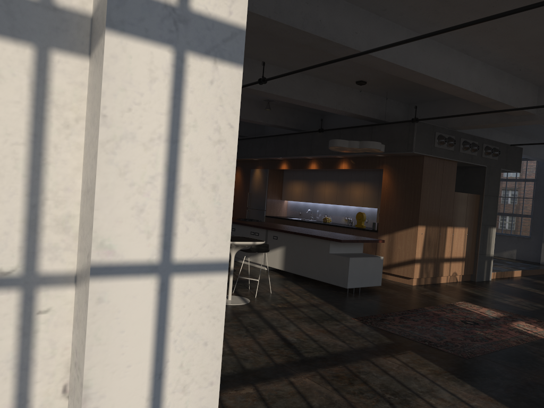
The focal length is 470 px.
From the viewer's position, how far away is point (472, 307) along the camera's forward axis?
7891 millimetres

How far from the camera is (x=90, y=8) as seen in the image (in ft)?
4.17

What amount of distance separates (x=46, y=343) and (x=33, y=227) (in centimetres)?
32

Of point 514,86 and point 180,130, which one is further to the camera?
point 514,86

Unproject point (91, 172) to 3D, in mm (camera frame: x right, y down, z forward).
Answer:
(-519, -107, 1218)

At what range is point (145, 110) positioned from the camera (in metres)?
1.25

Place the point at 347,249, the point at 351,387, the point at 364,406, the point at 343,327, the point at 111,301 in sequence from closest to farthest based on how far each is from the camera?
the point at 111,301, the point at 364,406, the point at 351,387, the point at 343,327, the point at 347,249

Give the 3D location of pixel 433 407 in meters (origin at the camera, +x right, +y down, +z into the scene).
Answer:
(1.17, 1.59, 3.88)

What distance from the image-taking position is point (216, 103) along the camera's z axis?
1.37 meters

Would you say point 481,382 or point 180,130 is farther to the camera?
point 481,382

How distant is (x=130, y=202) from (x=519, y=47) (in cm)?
683

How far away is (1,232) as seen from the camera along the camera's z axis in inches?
46.6

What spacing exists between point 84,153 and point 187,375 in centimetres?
70

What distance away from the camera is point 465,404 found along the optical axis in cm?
399

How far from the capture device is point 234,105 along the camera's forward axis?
1409 millimetres

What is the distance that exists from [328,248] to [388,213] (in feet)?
7.43

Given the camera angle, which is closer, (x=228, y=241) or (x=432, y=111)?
(x=228, y=241)

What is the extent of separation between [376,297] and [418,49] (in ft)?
13.6

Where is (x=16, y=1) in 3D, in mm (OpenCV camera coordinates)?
(-684, -527, 1166)

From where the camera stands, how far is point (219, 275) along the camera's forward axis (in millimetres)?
1423

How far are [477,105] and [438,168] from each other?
4.76 ft

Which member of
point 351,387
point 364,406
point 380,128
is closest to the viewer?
point 364,406

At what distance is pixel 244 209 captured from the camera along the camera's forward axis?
15.1 m
